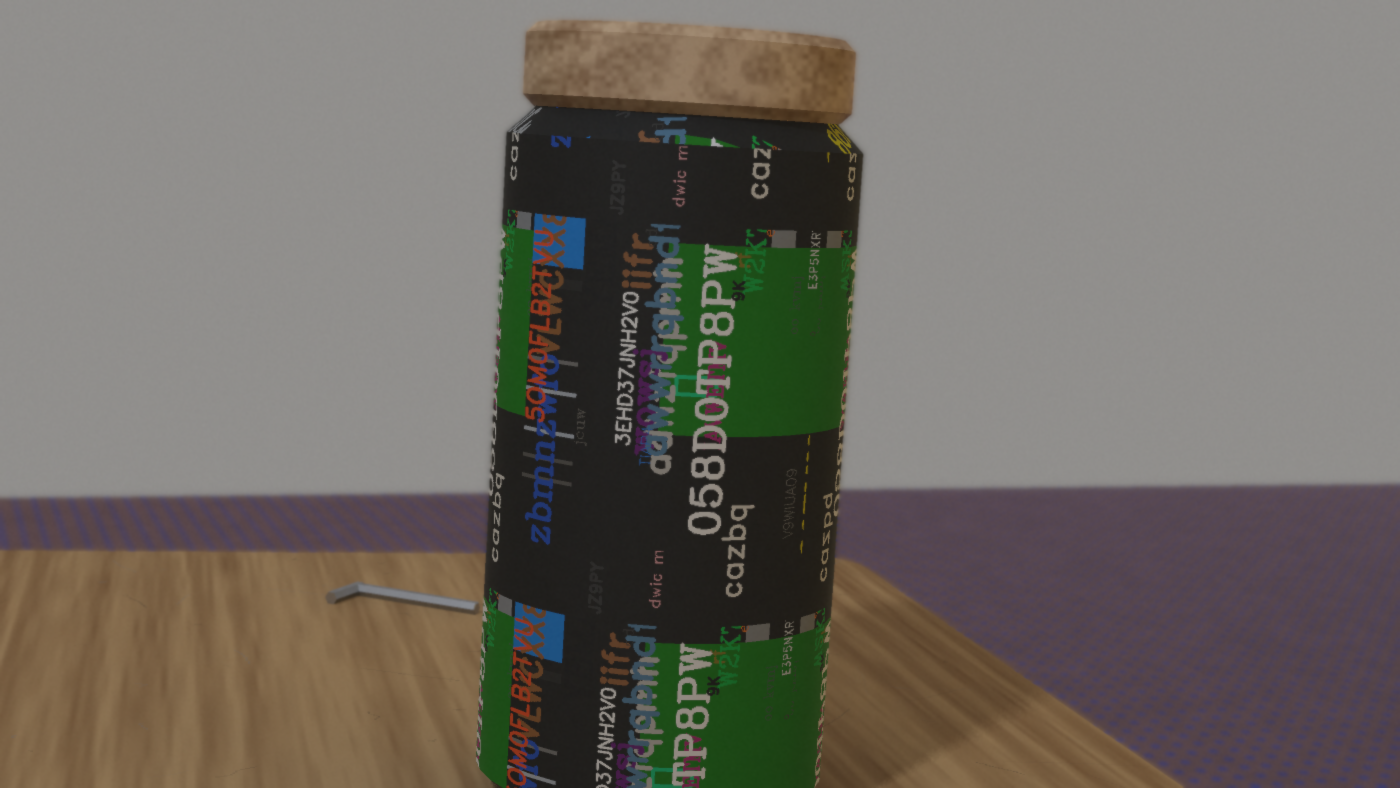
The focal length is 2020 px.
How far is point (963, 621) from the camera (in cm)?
393.9
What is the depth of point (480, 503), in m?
4.83
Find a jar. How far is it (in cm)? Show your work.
Position in the image: (668, 407)
Endpoints: (493, 400), (844, 417)
Span in the image = sqrt((844 - 493)**2 + (417 - 400)**2) = 351 px
True span ~ 6.3 cm
Distance = focal length * true span / span in the image = 2020 * 6.3 / 351 = 36.3 cm
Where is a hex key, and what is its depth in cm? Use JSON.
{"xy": [402, 597], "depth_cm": 52.0}
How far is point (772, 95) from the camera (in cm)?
34.2
